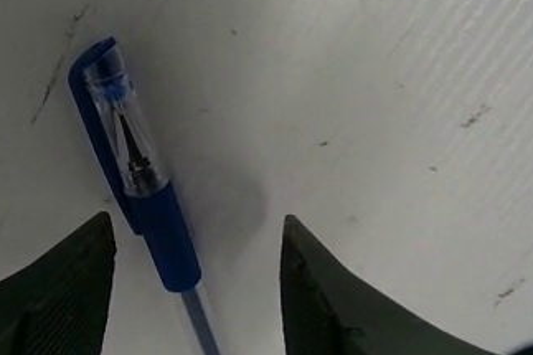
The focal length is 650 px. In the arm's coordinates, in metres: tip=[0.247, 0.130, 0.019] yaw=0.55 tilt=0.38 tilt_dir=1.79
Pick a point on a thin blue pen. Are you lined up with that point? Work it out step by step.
Thin blue pen: pixel (134, 152)
Going straight down, the gripper lands at: (191, 211)
Offset right in the picture ~ -0.012 m
Offset up in the picture ~ 0.018 m
Picture right, in the arm's axes = (cos(yaw), sin(yaw)) = (cos(0.55), sin(0.55)) = (0.853, 0.523)
Picture up, in the arm's axes = (-sin(yaw), cos(yaw)) = (-0.523, 0.853)
Move = offset right * picture right + offset up * picture up = -0.012 * (0.853, 0.523) + 0.018 * (-0.523, 0.853) = (-0.020, 0.009) m
Goal = tip + move = (0.247, 0.130) + (-0.020, 0.009) = (0.227, 0.139) m
Length of the move = sqrt((-0.020)**2 + 0.009**2) = 0.022 m
Lined up (within 0.02 m)? 0.022 >= 0.02, so no
